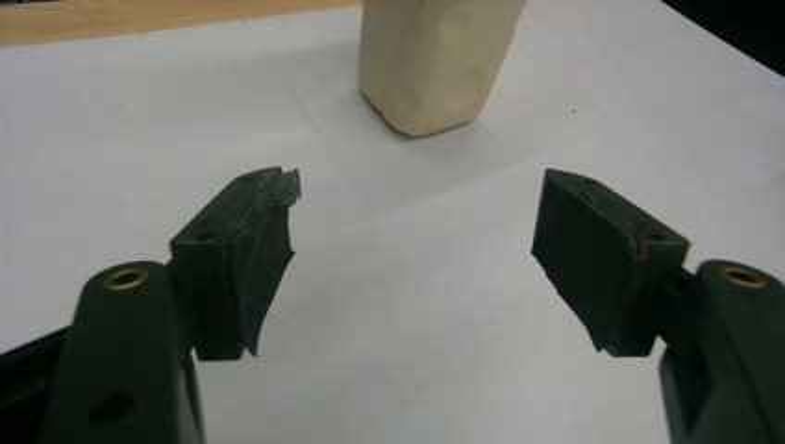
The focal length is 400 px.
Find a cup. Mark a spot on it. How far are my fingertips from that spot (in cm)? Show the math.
Where the fingertips would meet: at (410, 204), depth ≈ 10.8 cm
Cup: at (436, 61), depth ≈ 23.6 cm
Ahead = object depth − fingertip depth = 23.6 − 10.8 = 12.8 cm
Right of the fingertips ≈ 2.1 cm
Down from the fingertips ≈ -9.0 cm
Distance = √(ahead² + right² + down²) = √(12.8² + 2.1² + (-9.0)²) = 15.8 cm
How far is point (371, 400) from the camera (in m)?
0.185
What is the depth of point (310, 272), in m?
0.218
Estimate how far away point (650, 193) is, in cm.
30.3
